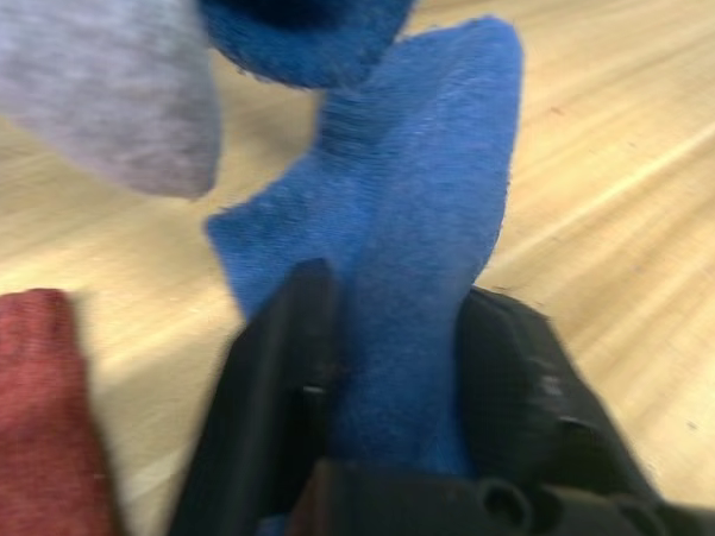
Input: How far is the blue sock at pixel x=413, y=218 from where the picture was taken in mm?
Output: About 88 mm.
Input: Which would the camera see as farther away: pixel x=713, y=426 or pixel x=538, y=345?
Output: Pixel x=713, y=426.
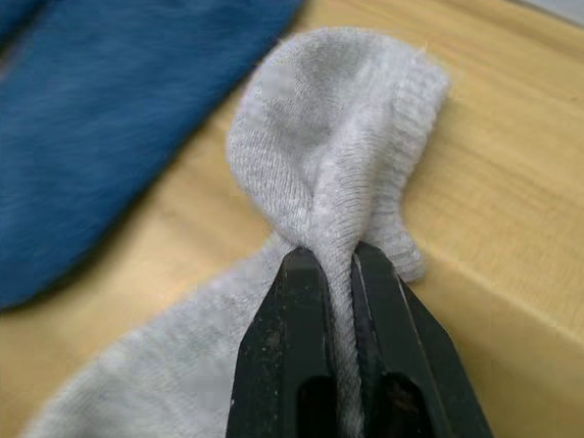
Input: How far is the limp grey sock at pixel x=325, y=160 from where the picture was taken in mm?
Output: About 101 mm.
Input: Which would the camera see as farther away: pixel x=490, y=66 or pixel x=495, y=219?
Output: Pixel x=490, y=66.
